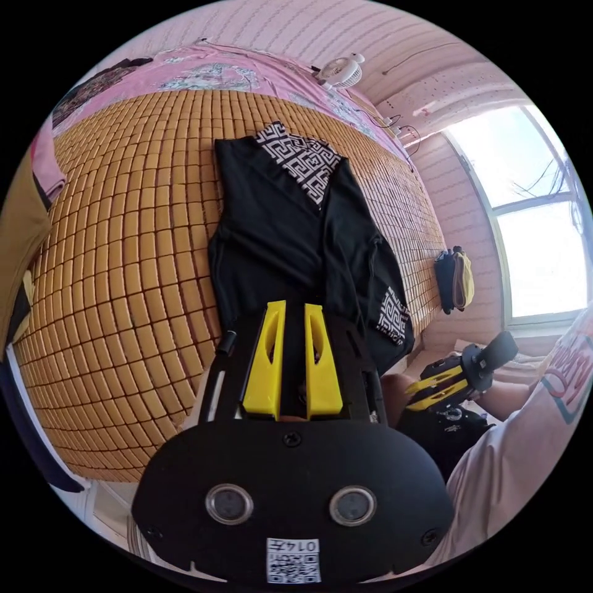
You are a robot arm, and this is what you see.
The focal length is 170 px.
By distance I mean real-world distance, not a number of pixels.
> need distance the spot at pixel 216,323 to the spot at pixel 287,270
12.1 centimetres
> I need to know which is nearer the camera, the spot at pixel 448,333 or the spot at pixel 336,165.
the spot at pixel 336,165
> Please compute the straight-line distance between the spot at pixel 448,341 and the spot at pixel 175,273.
194.6 centimetres
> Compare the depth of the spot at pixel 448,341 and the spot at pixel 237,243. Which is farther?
the spot at pixel 448,341
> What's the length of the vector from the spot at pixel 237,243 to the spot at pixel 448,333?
184.4 centimetres
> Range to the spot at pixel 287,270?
24.8 centimetres
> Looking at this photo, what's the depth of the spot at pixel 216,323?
19.9 centimetres
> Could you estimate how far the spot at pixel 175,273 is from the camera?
17.6 centimetres
